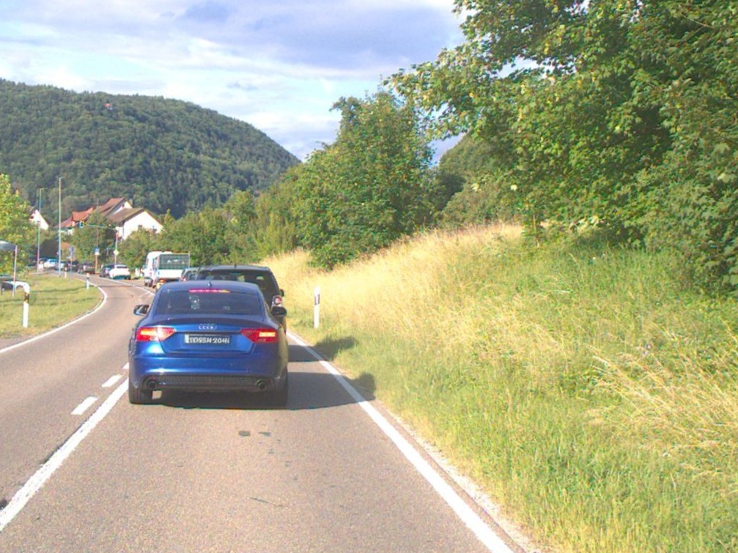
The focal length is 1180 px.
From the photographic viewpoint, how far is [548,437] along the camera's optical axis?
994cm

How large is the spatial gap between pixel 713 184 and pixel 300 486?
9.00m

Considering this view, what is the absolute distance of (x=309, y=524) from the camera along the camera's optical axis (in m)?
7.33

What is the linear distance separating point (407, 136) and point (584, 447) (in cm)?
4416

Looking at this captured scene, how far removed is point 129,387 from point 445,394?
4689 millimetres

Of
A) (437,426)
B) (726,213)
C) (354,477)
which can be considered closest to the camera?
(354,477)

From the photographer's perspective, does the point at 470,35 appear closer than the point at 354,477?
No

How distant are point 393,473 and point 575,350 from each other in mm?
5898

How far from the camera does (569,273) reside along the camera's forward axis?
2102cm

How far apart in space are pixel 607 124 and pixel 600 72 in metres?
2.66

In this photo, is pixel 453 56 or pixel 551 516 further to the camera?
pixel 453 56

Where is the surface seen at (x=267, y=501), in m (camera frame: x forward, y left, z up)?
(7.85, 0.67, -1.43)

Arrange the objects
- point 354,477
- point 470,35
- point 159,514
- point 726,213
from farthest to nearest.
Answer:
point 470,35 → point 726,213 → point 354,477 → point 159,514

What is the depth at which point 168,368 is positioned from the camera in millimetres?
12469

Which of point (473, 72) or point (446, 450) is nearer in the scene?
point (446, 450)

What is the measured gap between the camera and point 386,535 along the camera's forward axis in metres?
6.94

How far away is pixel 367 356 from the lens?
19.8 meters

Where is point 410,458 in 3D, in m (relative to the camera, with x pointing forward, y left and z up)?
(9.85, -0.34, -1.43)

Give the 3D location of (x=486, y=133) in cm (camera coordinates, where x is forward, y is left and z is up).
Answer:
(2265, -221, 258)

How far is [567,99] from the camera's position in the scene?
18.7 m

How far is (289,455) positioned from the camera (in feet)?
32.1

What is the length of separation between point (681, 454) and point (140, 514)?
3777 millimetres

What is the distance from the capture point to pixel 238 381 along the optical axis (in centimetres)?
1258
